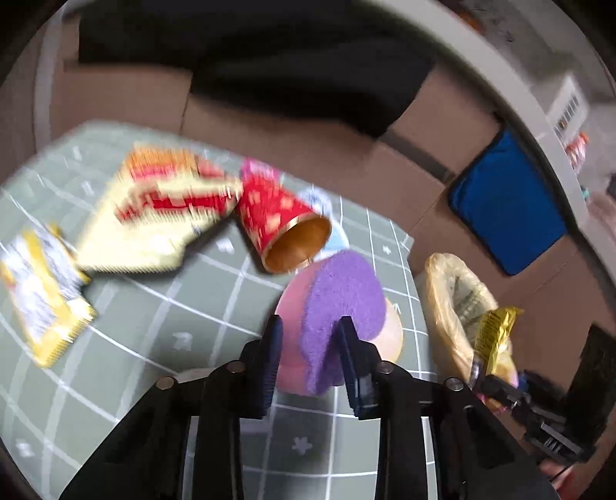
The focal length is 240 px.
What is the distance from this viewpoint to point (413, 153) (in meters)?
0.310

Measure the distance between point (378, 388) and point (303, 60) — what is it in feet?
1.072

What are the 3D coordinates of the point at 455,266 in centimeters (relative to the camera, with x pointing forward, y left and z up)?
(35.1, -25.1, -1.1)

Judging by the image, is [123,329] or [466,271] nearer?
[123,329]

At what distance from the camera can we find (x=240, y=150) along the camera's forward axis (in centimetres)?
32.8

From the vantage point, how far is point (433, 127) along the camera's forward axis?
270mm

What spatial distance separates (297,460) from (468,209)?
16.93 inches

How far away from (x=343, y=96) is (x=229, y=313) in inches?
10.56

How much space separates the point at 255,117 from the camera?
291 mm

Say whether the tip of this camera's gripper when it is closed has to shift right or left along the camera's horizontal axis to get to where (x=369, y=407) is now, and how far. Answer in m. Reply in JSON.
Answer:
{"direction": "right", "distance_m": 0.020}

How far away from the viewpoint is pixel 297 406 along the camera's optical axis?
0.142 meters

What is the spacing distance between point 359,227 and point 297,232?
136mm

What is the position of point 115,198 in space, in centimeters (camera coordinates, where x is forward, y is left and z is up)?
(14.0, 15.8, 5.0)

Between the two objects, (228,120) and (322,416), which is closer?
(322,416)

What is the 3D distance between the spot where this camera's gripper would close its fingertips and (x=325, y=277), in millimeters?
27

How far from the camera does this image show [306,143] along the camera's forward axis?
1.038 ft

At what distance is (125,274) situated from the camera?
0.143 metres

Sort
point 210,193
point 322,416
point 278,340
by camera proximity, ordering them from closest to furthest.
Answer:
point 278,340
point 322,416
point 210,193

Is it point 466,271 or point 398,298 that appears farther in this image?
point 466,271

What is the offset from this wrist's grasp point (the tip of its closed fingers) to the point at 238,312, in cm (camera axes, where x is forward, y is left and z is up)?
(4.1, 5.4, -0.5)

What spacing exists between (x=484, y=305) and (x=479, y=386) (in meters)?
0.298

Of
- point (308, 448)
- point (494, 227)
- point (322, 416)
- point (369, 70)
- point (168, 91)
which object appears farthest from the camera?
point (494, 227)

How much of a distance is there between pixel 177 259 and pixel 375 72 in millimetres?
289

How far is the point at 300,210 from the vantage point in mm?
182

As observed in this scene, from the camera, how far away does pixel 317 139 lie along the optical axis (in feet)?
1.017

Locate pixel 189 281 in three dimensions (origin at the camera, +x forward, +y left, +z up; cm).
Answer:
(16.8, 9.4, -1.7)

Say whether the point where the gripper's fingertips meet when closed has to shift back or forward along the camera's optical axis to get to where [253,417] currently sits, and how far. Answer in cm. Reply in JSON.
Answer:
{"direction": "back", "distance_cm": 6.7}
